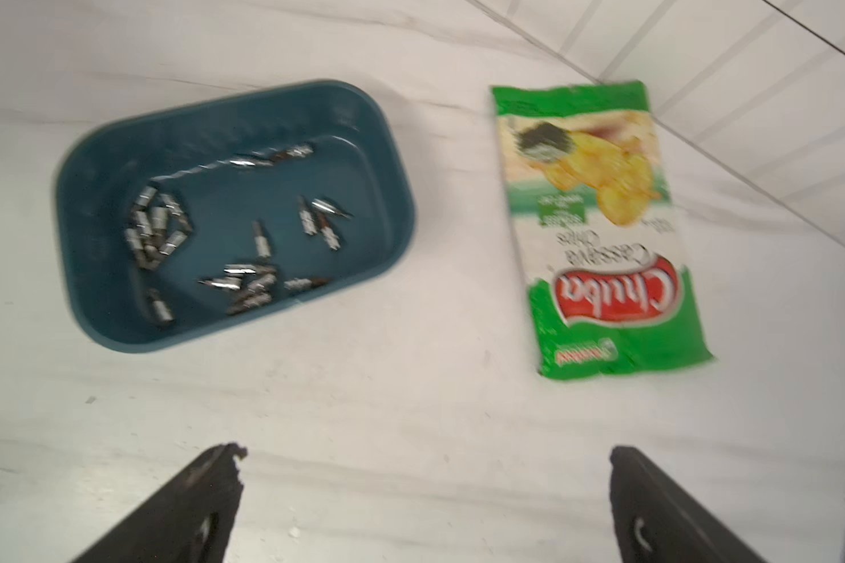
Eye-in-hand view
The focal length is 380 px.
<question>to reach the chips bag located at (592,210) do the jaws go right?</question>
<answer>yes</answer>
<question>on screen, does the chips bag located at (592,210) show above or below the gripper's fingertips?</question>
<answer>above</answer>
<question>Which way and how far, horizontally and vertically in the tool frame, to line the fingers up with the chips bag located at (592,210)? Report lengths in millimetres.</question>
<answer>right 166 and down 53</answer>
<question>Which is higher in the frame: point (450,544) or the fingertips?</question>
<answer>the fingertips</answer>
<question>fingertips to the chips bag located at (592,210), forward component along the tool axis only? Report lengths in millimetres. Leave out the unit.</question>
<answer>305</answer>
